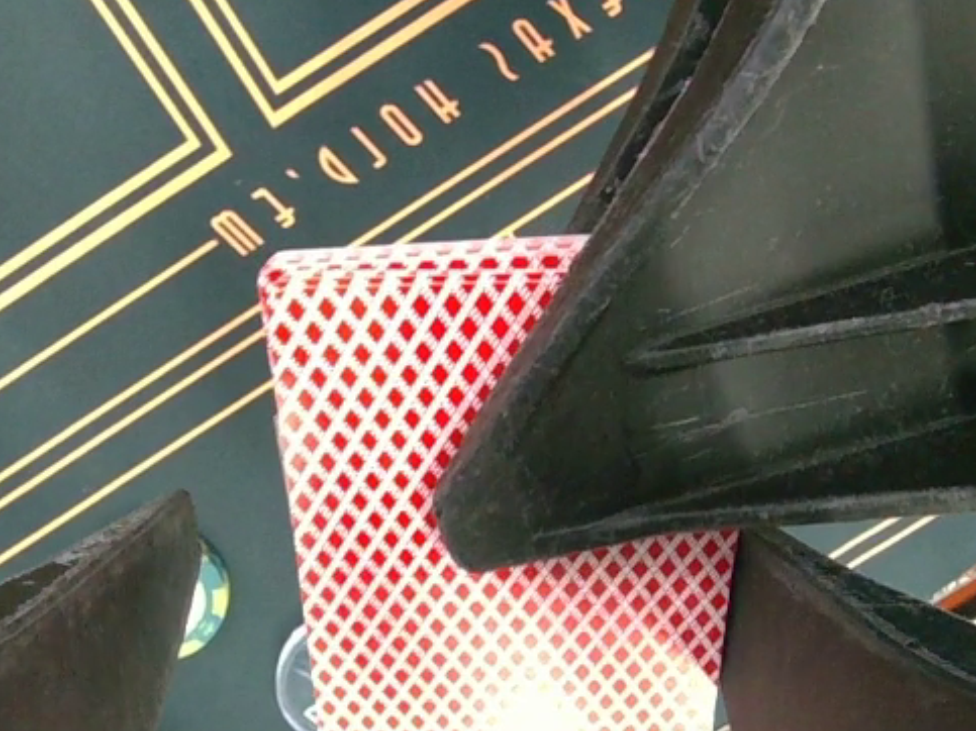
the red-backed playing card at <514, 683> offset from gripper (L/R)	Right: 1 centimeter.
